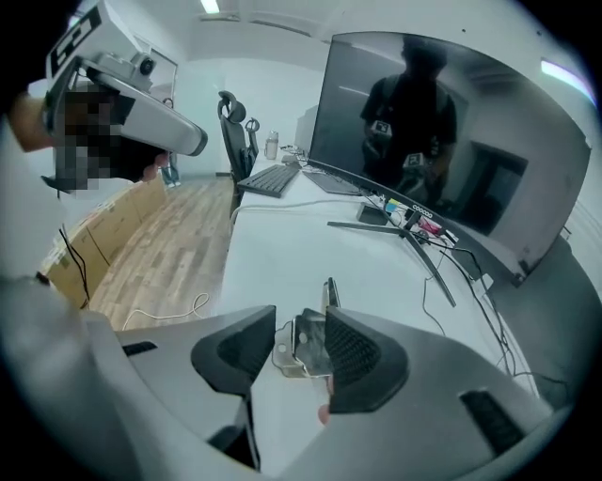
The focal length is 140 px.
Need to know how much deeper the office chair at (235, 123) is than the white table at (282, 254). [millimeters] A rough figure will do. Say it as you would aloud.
Four hundred fifty-six millimetres

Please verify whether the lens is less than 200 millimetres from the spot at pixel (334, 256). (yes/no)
No

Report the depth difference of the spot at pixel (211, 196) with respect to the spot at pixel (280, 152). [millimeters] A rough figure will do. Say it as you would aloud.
Three hundred ninety millimetres

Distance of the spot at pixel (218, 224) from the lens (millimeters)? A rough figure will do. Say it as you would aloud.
One thousand four hundred sixty-one millimetres

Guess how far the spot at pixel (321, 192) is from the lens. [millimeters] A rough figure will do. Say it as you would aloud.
Five hundred thirty-six millimetres

